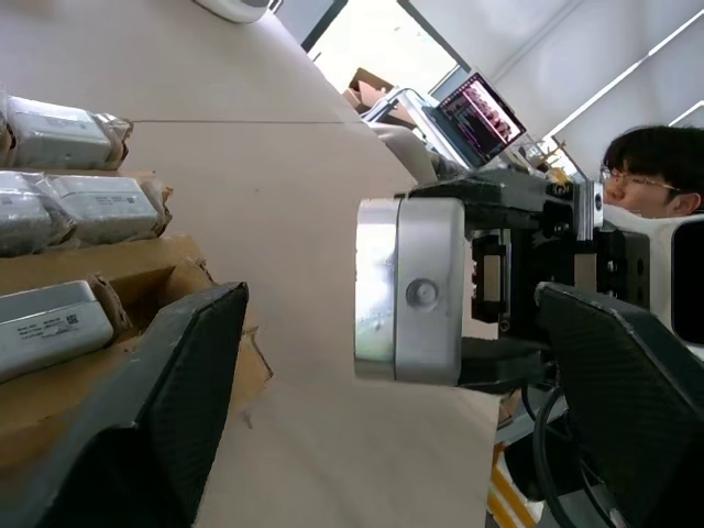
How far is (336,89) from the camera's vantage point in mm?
706

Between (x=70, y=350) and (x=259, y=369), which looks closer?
(x=70, y=350)

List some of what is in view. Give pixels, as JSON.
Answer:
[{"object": "person", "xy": [659, 176]}]

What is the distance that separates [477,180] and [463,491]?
0.254 meters

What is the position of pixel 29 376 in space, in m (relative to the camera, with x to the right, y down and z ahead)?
(-0.104, 0.036, 0.136)

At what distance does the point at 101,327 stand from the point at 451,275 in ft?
0.424

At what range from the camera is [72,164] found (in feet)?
0.652

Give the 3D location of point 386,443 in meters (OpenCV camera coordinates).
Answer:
(0.021, 0.116, 0.278)

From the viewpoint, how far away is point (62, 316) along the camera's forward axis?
15.0cm

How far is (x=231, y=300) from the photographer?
3.65 inches

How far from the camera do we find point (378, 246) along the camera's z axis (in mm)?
110

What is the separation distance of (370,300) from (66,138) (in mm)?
169

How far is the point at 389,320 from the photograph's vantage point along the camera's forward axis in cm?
10.9

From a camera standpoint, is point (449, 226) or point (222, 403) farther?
point (449, 226)

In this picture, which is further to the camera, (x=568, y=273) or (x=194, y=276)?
(x=194, y=276)

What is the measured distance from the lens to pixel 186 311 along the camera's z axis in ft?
0.254

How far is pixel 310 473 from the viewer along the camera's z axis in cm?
22.5

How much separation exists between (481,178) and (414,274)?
0.048 m
